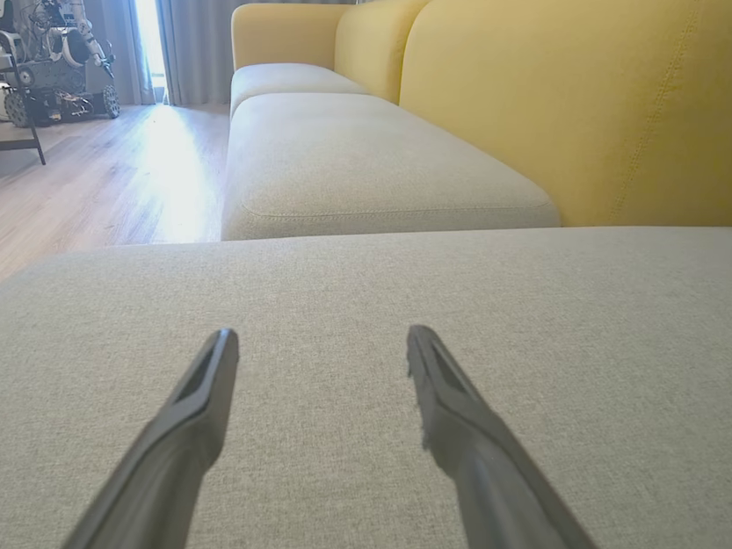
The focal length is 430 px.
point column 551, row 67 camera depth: 84.1 centimeters
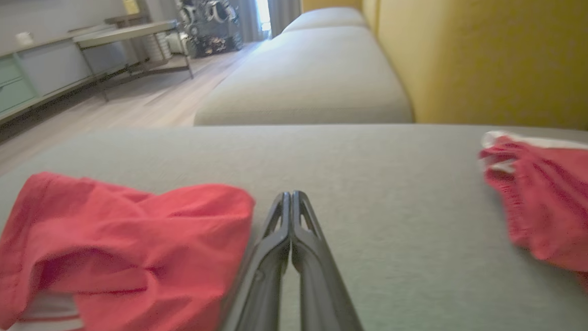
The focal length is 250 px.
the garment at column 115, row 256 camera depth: 16.3 centimeters
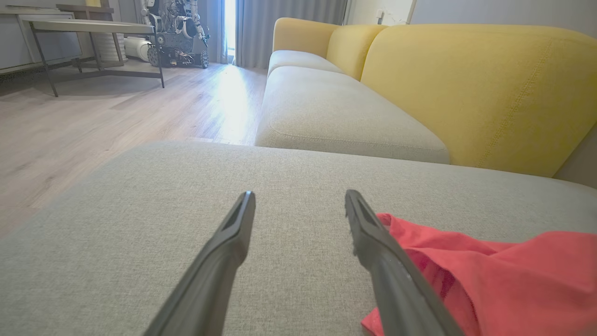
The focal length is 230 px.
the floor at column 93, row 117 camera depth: 126.7 centimeters
